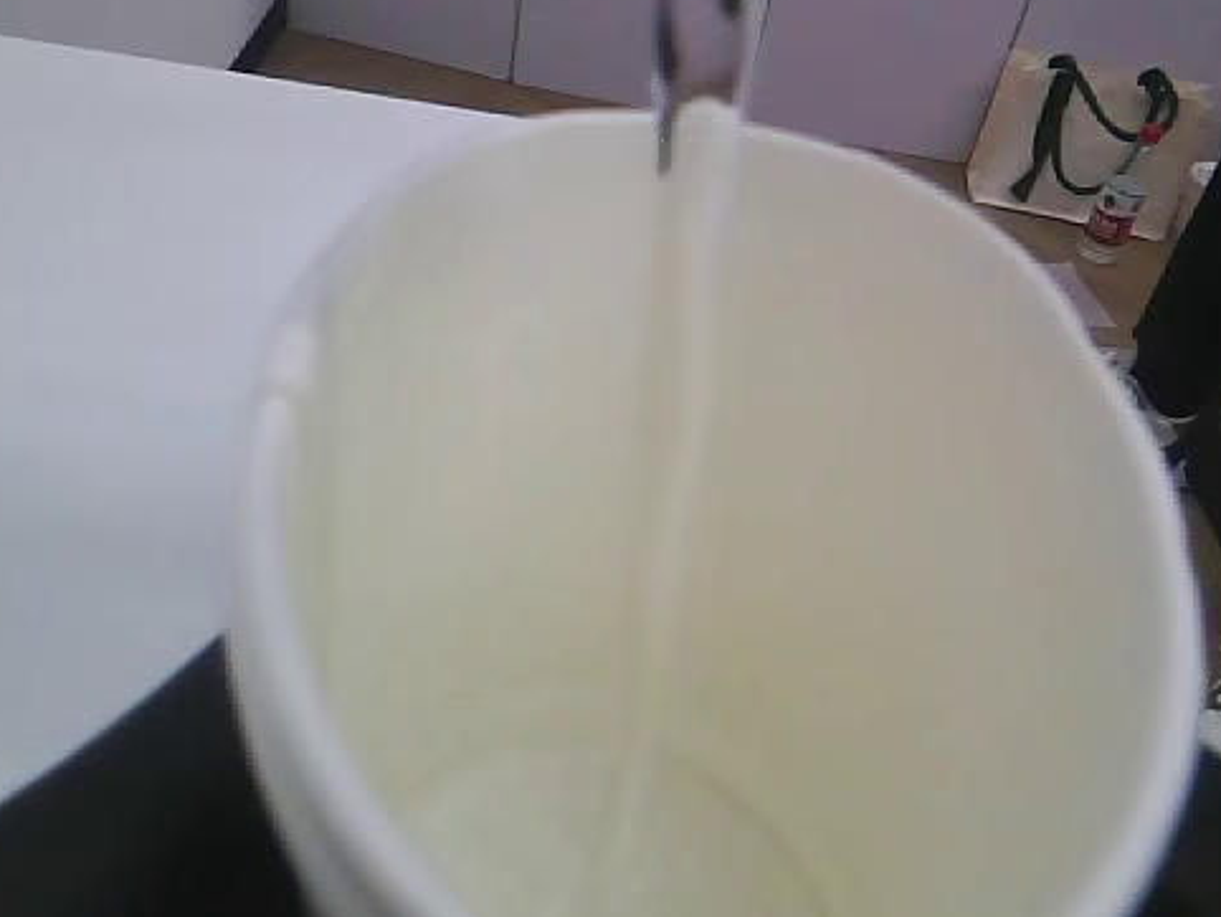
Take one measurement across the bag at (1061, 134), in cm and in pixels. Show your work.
Real size ~ 33.4 cm
Edge pixels: (986, 118), (1191, 162)
Size in pixels = sqrt((1191 - 986)**2 + (162 - 118)**2) = 210 px
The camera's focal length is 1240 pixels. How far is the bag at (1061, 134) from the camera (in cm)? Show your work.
Distance from the camera = focal length * real size / size in pixels = 1240 * 33.4 / 210 = 197.2 cm
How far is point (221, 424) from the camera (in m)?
0.323
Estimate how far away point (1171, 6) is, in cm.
198.2
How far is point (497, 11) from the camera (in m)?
2.011
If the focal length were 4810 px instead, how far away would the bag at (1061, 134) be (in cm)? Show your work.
Distance from the camera = focal length * real size / size in pixels = 4810 * 33.4 / 210 = 765.0 cm
